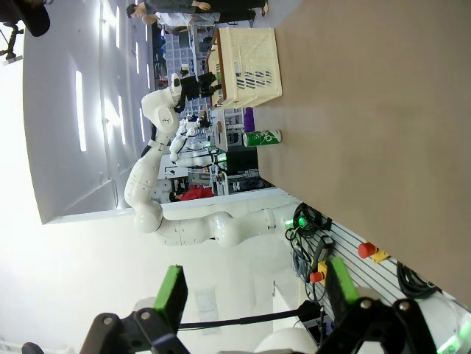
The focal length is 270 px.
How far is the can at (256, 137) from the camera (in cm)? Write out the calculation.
Physical size ≈ 13.9 cm
Opposite edges: (243, 139), (281, 136)
Size in the image = √((281 - 243)² + (139 - 136)²) = 38 px
Depth = focal length × physical size / size in the image = 270 × 13.9 / 38 = 98.8 cm
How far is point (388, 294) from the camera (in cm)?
59.5
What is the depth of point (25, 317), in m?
1.873
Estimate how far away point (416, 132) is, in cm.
35.1
